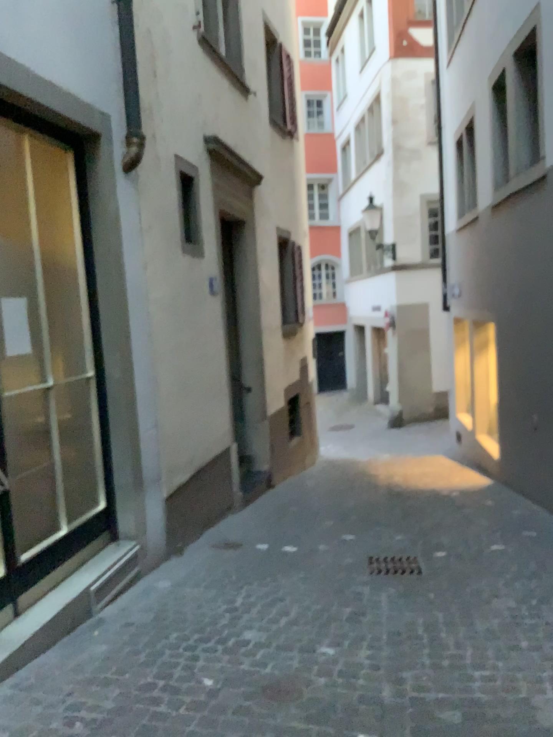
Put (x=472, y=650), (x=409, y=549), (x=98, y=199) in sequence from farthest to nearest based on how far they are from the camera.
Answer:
(x=409, y=549)
(x=98, y=199)
(x=472, y=650)

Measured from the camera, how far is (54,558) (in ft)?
11.0

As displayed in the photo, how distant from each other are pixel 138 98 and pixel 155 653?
3.51m

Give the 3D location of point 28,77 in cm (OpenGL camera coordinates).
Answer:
(-119, 137, -300)

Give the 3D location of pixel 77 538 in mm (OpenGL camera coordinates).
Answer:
(-1145, -1032, -3594)

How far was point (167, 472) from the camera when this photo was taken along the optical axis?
15.1 feet

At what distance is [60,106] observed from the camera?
3.22 meters

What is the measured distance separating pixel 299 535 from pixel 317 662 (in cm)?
205

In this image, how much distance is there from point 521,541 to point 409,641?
1.93 metres

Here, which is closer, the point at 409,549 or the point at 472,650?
the point at 472,650

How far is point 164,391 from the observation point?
445 cm

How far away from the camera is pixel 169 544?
444cm

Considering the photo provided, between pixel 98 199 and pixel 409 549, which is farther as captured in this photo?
pixel 409 549

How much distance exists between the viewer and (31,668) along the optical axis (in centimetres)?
278

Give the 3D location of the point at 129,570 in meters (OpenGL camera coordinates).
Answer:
(-0.91, -1.30, -3.86)

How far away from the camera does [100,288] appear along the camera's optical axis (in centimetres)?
391

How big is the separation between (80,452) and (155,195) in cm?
190

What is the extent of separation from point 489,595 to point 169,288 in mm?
2964

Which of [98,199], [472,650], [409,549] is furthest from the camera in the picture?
[409,549]

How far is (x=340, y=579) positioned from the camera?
156 inches

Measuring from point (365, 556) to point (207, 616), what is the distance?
1467 millimetres

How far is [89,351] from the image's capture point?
401cm
